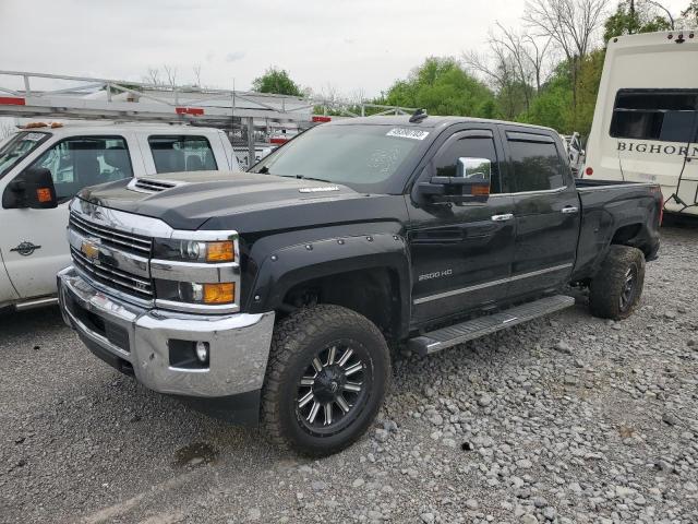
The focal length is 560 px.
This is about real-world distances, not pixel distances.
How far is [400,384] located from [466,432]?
0.73 metres

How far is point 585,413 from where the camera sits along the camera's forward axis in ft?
12.4

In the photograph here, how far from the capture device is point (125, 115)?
18.4 ft

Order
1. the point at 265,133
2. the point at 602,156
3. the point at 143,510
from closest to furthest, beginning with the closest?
the point at 143,510 → the point at 265,133 → the point at 602,156

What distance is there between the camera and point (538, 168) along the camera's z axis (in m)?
4.58

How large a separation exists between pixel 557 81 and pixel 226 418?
46548 millimetres

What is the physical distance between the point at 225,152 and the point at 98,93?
1712mm

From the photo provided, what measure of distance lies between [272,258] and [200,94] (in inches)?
205

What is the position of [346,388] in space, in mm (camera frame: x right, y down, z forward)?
(-15, 716, 3211)

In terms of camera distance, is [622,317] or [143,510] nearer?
[143,510]

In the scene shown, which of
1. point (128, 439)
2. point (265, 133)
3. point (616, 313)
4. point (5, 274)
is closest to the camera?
point (128, 439)

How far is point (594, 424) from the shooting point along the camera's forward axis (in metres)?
3.64

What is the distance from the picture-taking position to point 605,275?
18.0 ft

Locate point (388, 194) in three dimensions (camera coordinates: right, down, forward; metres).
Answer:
(0.24, -0.41, 3.42)

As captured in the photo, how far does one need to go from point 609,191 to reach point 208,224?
402 cm

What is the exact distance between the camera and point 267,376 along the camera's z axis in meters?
2.90

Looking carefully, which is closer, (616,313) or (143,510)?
(143,510)

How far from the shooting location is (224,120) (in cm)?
666

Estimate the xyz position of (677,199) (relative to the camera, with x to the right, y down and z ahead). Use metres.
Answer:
(5.57, -1.06, 9.56)

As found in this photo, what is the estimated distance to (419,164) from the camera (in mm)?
3621

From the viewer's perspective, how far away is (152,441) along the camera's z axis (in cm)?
334

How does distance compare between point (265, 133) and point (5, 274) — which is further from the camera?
point (265, 133)

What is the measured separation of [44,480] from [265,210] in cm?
183
